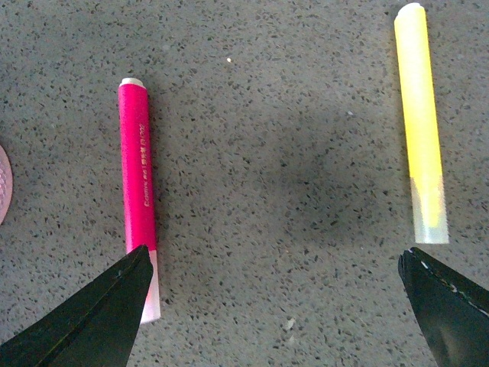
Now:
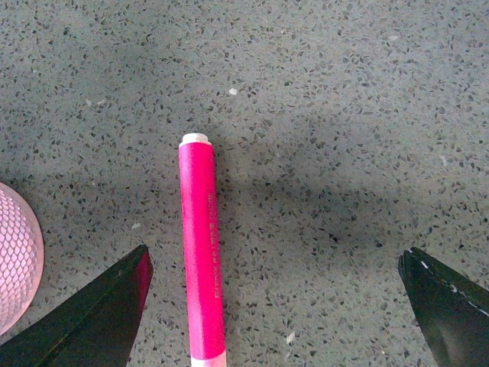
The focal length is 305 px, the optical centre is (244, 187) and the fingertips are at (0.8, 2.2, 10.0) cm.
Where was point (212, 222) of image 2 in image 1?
[144, 147]
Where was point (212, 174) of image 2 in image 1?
[143, 110]
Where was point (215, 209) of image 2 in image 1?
[146, 138]
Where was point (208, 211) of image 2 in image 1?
[140, 138]
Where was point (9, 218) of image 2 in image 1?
out of view
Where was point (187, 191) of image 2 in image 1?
[122, 123]
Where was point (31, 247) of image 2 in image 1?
[1, 175]
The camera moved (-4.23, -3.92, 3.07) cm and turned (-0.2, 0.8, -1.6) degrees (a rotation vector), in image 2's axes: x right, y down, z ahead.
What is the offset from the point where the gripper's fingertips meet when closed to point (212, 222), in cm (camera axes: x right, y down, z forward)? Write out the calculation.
In image 1: (144, 147)
Lens distortion: small
Without the rotation = (144, 147) rotated by (0.2, -0.8, 1.6) degrees = (140, 143)
Disparity in y = 143 − 222 = -79 px
Pixels from centre = 143 − 187 = -44 px
Depth = (focal length × move down − pixels from centre × move ahead) ÷ disparity = (305 × (-3.92) − (-44) × 3.07) ÷ (-79) = (-1195.6 − (-135.08)) ÷ (-79) = -1060.52 ÷ (-79) = 13.4 cm
Right of the camera = (x − centre x) × depth ÷ focal length = (212 − 244) × 13.4 ÷ 305 = -1.4 cm
Down from the camera = (y − centre y) × depth ÷ focal length = (222 − 187) × 13.4 ÷ 305 = 1.5 cm
From the fingertips = (right, down, depth) − fingertips = (-1.4, 1.5, 13.4) − (0.8, 2.2, 10.0) = (-2.2, -0.7, 3.4) cm
Between the fingers? no
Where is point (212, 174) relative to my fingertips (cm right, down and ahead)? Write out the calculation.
In image 1: (143, 110)
Lens distortion: small
Without the rotation = (143, 110) rotated by (0.2, -0.8, 1.6) degrees = (140, 106)
Disparity in x = 140 − 212 = -72 px
Pixels from centre = 140 − 244 = -104 px
Depth = (focal length × move right − pixels from centre × move ahead) ÷ disparity = (305 × (-4.23) − (-104) × 3.07) ÷ (-72) = (-1290.15 − (-319.28)) ÷ (-72) = -970.87 ÷ (-72) = 13.5 cm
Right of the camera = (x − centre x) × depth ÷ focal length = (212 − 244) × 13.5 ÷ 305 = -1.4 cm
Down from the camera = (y − centre y) × depth ÷ focal length = (174 − 187) × 13.5 ÷ 305 = -0.6 cm
From the fingertips = (right, down, depth) − fingertips = (-1.4, -0.6, 13.5) − (0.8, 2.2, 10.0) = (-2.2, -2.8, 3.5) cm
Between the fingers? no
